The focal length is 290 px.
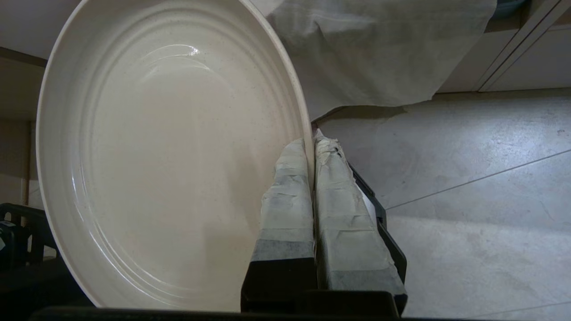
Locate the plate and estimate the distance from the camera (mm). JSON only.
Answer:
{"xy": [169, 152], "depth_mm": 186}

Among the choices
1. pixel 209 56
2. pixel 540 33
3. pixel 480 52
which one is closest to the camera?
pixel 209 56

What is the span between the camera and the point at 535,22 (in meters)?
0.364

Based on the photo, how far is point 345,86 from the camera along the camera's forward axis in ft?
1.906

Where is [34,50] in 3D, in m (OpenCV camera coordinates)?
(-0.485, -0.217, 0.546)

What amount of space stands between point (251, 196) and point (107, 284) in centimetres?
11.3

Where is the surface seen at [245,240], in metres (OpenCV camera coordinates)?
(-0.024, 0.045, 0.168)

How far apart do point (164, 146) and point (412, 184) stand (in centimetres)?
77.0

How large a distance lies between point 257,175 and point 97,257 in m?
0.125

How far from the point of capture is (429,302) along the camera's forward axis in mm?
797

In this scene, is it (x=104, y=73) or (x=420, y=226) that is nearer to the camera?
(x=104, y=73)

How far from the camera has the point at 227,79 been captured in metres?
0.168

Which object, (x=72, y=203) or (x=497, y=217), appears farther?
(x=497, y=217)

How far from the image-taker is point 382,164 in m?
0.850

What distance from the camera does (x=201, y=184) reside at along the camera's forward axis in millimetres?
180

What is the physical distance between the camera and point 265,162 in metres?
0.162

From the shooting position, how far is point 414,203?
0.815 metres

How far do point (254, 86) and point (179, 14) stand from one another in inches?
2.50
